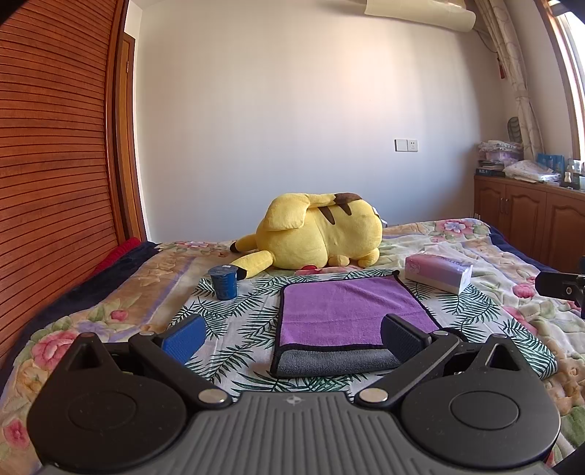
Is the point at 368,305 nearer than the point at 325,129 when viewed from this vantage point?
Yes

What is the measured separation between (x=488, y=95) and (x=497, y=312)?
6.734 ft

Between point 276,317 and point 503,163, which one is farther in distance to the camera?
point 503,163

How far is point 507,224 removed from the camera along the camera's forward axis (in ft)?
4.47

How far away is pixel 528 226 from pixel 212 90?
220.0 centimetres

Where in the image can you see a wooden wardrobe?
[55, 164]

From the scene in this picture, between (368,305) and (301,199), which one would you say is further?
(301,199)

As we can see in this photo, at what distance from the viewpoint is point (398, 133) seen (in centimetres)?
163.7

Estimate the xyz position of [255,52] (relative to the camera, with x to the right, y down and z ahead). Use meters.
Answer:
(-0.276, -1.372, 1.479)

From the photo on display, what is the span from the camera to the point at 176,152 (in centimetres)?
168.9

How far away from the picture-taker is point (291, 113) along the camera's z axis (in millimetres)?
1620

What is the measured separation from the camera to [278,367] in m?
0.34

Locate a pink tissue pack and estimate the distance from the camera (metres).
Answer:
(439,272), 0.553 metres

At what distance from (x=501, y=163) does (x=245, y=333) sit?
189.3 cm

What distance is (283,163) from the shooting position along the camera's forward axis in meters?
1.72

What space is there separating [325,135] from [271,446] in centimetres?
182.1

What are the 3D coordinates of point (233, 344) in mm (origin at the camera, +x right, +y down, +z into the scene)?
(-104, 154, 433)

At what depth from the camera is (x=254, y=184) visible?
5.798ft

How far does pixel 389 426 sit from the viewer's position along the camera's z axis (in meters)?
0.05

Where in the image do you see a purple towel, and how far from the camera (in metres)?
[347,311], 0.507 metres

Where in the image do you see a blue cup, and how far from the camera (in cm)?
(224, 281), 58.0 cm

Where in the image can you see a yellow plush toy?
(318, 230)
